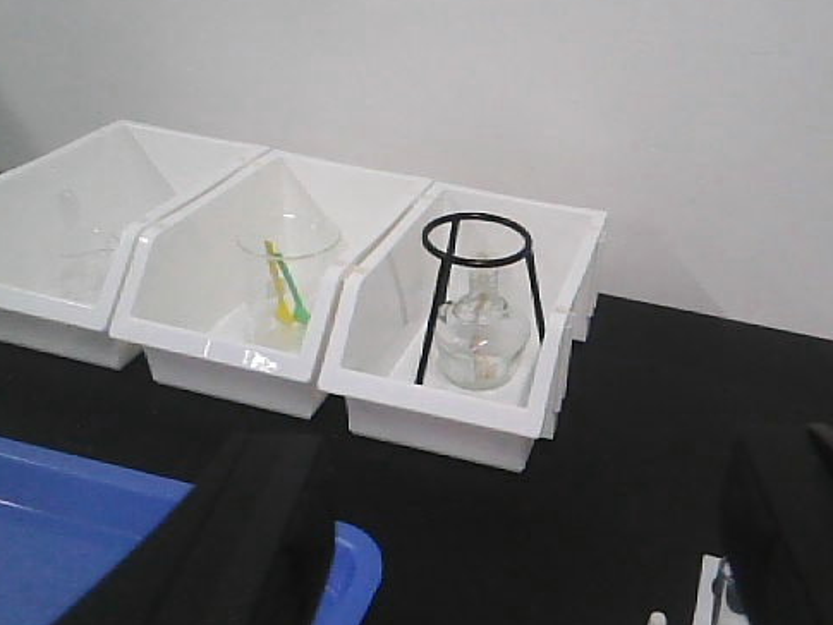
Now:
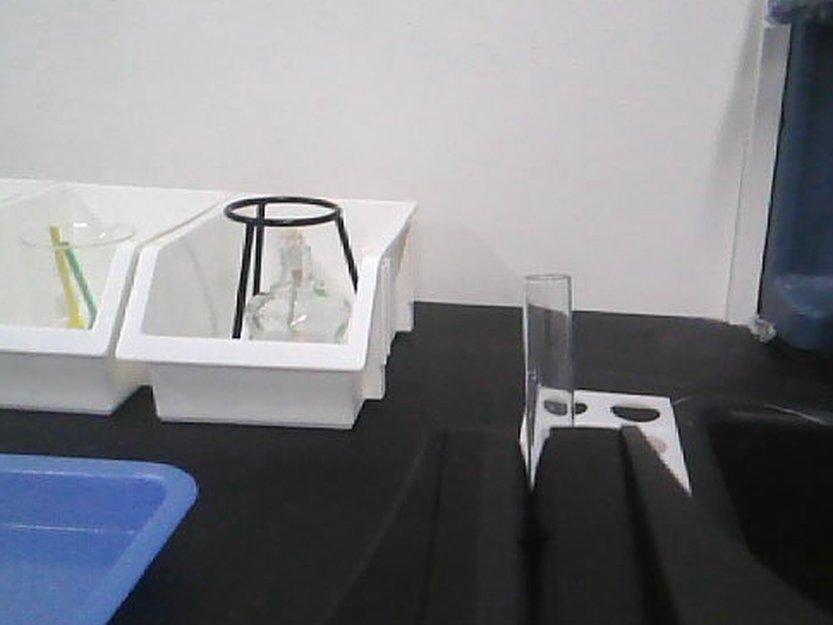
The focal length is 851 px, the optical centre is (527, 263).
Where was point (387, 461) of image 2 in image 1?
[553, 524]
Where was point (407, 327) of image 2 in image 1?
[585, 336]
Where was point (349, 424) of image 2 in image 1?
[520, 468]
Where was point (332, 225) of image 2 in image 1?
[522, 264]
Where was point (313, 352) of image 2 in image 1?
[494, 412]
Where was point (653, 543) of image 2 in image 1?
on the gripper
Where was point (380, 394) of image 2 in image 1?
[551, 433]
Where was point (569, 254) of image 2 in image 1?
[758, 270]
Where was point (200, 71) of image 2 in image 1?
[405, 49]
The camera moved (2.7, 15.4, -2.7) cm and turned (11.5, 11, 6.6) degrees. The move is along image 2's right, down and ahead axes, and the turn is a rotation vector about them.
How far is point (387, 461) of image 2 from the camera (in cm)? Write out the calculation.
In image 1: (553, 524)
Lens distortion: small
Corrected for the turn = (553, 524) rotated by (-11.5, -11, -6.6) degrees = (427, 734)
Parallax in y = 734 − 461 = 273 px
Pixels from centre = 734 − 263 = 471 px
Depth = (focal length × move down − pixels from centre × move ahead) / parallax = (851 × 15.4 − 471 × (-2.7)) / 273 = (13105.4 − (-1271.7)) / 273 = 14377.1 / 273 = 52.7 cm
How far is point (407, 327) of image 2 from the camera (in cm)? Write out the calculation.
In image 1: (585, 336)
Lens distortion: small
Corrected for the turn = (585, 336) rotated by (-11.5, -11, -6.6) degrees = (438, 516)
Parallax in y = 516 − 327 = 189 px
Pixels from centre = 516 − 263 = 253 px
Depth = (focal length × move down − pixels from centre × move ahead) / parallax = (851 × 15.4 − 253 × (-2.7)) / 189 = (13105.4 − (-683.1)) / 189 = 13788.5 / 189 = 73.0 cm
